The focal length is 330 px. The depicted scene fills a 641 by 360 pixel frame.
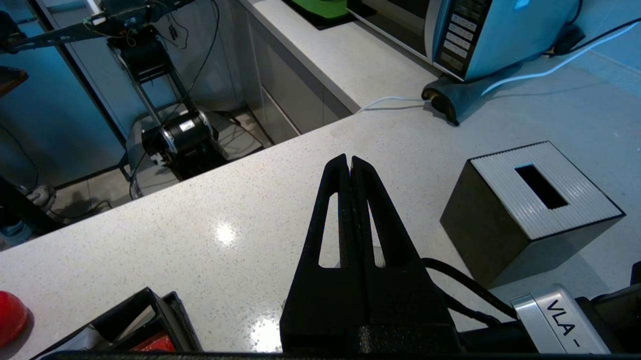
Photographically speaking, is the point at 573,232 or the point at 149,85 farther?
the point at 149,85

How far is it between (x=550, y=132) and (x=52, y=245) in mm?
973

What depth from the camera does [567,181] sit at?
401 millimetres

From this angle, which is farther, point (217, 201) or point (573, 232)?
point (217, 201)

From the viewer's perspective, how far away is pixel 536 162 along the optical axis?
423 millimetres

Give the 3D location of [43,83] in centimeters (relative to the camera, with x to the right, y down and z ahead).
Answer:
(-109.2, -40.6, 129.4)

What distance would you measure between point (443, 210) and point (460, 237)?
0.053 metres

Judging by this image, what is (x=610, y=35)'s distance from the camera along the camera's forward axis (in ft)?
2.223

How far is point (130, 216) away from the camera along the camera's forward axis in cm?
56.8

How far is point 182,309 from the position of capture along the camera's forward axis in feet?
1.494

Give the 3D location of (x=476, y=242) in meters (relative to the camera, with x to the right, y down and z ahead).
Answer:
(0.222, 0.080, 0.451)

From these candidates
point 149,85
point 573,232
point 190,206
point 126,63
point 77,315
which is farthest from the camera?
point 149,85

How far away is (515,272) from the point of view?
1.413ft

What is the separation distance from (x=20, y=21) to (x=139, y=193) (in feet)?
2.329

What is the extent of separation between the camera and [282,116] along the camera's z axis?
1372mm

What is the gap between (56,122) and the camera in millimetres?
1411

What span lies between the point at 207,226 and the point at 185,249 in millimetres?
51
